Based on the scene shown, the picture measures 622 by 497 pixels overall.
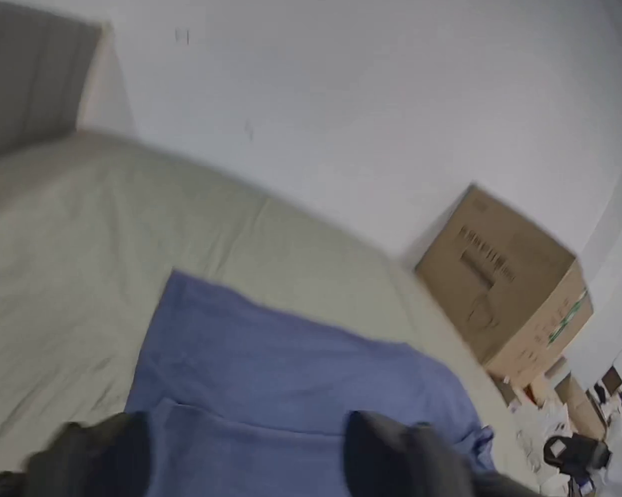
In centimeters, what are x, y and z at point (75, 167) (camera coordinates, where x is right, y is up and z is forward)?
(-49.7, 20.6, 46.6)

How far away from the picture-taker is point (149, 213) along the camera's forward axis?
46.0 centimetres

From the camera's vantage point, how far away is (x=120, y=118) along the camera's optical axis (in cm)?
77.3

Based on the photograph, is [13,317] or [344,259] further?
[344,259]

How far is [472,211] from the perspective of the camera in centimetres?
114.8

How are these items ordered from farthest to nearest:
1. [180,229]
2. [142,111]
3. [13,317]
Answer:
1. [142,111]
2. [180,229]
3. [13,317]

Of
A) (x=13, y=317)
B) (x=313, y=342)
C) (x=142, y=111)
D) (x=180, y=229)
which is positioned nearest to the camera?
(x=13, y=317)

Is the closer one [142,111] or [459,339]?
[142,111]

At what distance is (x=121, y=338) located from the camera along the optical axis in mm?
231

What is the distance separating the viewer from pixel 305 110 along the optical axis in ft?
3.028

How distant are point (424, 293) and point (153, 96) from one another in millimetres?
1235

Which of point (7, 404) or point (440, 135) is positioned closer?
point (7, 404)

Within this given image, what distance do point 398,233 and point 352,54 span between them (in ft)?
2.418

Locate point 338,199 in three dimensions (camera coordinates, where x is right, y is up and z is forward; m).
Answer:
(0.109, 0.189, 1.105)

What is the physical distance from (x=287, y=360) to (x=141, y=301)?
0.198m

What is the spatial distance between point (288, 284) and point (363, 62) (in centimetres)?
84.2

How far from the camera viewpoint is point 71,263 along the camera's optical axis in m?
0.263

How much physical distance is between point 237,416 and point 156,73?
1.005 metres

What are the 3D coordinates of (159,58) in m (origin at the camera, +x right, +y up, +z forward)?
(-0.444, 0.657, 0.720)

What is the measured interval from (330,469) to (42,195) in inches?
23.40

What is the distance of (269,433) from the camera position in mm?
240

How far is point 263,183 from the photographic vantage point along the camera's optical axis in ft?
3.324

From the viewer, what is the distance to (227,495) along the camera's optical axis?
163mm
